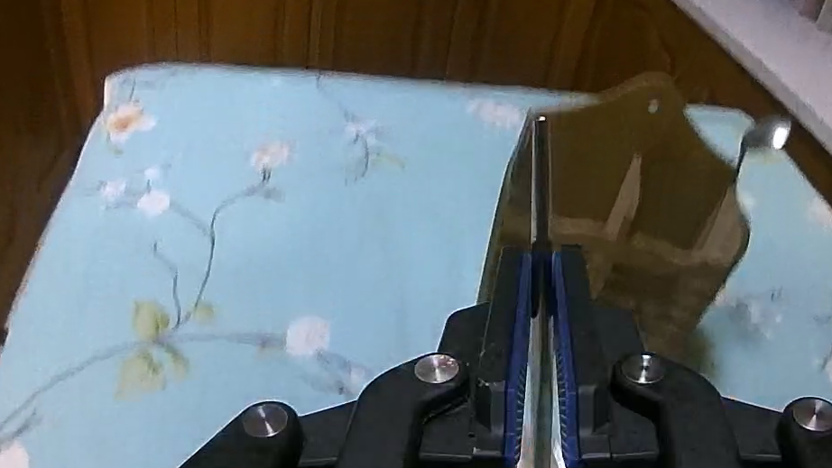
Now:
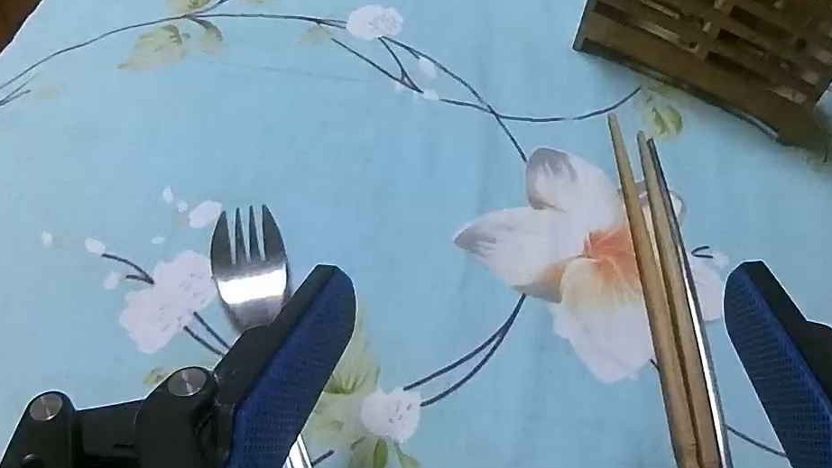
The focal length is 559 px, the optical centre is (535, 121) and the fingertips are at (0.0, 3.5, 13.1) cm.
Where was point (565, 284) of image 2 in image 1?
out of view
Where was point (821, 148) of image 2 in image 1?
[693, 366]
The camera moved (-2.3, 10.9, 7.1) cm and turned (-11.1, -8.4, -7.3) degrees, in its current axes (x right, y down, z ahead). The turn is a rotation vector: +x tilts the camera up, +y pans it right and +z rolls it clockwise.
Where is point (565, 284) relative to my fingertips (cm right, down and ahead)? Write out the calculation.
In image 1: out of view, so can't triangulate
Estimated depth ≈ 21.1 cm
Right of the camera ≈ 1.2 cm
Down from the camera ≈ 6.4 cm
Offset = (right, down, depth) - fingertips = (1.2, 6.4, 21.1) - (0.0, 3.5, 13.1) = (1.2, 2.9, 8.0) cm
Between the fingers? no
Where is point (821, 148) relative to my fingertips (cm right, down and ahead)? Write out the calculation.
In image 1: (693, 366)
Lens distortion: too large to triangulate
Estimated depth ≈ 31.2 cm
Right of the camera ≈ 17.7 cm
Down from the camera ≈ 1.7 cm
Offset = (right, down, depth) - fingertips = (17.7, 1.7, 31.2) - (0.0, 3.5, 13.1) = (17.7, -1.8, 18.1) cm
Between the fingers? no
